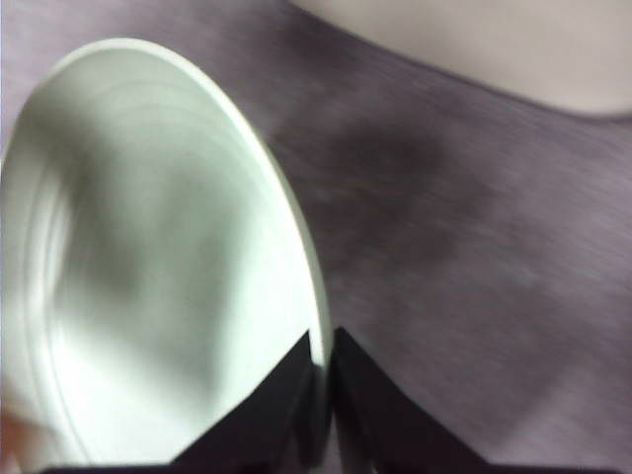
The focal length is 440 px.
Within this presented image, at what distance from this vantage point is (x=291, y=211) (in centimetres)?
10.5

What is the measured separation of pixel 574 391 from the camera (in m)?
0.182

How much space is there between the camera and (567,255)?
195mm

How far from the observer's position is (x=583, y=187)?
0.199m

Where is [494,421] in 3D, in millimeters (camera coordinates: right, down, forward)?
(73, 79, 191)

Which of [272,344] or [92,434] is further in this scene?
[92,434]

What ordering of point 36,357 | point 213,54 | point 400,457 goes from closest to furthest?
point 400,457 → point 36,357 → point 213,54

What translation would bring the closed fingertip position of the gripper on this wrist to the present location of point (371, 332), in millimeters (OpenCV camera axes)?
(23, 18, 98)

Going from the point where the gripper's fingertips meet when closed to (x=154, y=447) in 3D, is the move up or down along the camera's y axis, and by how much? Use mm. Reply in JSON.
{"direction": "down", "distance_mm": 42}

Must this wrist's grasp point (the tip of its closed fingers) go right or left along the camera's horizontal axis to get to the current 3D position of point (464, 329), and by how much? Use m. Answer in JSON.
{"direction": "right", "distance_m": 0.063}

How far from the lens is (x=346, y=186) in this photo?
0.248m

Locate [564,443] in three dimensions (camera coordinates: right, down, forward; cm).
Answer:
(9.6, 8.3, 17.8)

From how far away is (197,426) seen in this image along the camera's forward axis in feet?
0.473

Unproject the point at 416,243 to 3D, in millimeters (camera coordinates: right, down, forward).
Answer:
(46, 4, 222)

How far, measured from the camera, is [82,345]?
0.172 meters

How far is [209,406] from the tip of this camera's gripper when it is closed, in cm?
4.8

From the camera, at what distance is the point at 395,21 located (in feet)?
0.700

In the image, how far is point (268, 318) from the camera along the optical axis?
12.8 cm

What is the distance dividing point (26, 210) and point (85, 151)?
3.9cm

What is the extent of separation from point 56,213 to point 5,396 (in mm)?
79

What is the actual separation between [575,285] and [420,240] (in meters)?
0.069

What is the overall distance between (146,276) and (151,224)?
1.8 cm

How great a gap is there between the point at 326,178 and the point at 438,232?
73 millimetres

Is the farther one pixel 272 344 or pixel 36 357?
pixel 36 357

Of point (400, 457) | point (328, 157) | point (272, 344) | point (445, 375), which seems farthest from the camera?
point (328, 157)

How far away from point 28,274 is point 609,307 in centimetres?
23.7

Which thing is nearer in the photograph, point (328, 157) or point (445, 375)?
point (445, 375)
